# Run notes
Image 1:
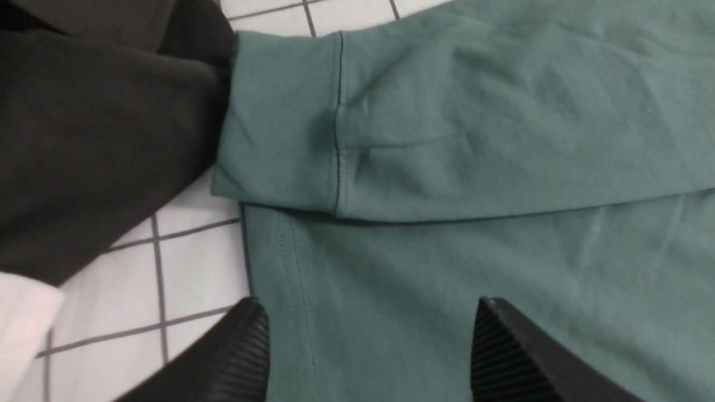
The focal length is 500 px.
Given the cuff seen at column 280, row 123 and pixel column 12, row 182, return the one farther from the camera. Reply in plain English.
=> The cuff seen at column 280, row 123 is the farther one.
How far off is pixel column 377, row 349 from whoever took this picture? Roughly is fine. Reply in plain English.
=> Maybe 21 cm.
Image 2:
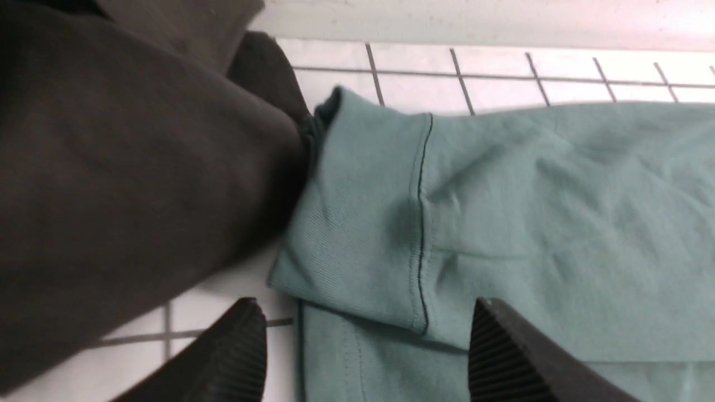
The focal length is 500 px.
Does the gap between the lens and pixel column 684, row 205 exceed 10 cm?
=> Yep
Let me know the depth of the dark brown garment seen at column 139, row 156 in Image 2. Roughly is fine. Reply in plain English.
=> Depth: 14 cm.
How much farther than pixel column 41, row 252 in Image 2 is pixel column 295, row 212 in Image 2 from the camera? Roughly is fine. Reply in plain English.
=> I'd say 5 cm.
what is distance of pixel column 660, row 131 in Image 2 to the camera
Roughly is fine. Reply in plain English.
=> The camera is 28 cm from pixel column 660, row 131 in Image 2.
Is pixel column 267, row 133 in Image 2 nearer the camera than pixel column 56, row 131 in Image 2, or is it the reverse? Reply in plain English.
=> Closer: pixel column 56, row 131 in Image 2
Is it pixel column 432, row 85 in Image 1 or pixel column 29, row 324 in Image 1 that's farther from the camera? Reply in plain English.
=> Pixel column 432, row 85 in Image 1, it's more distant.
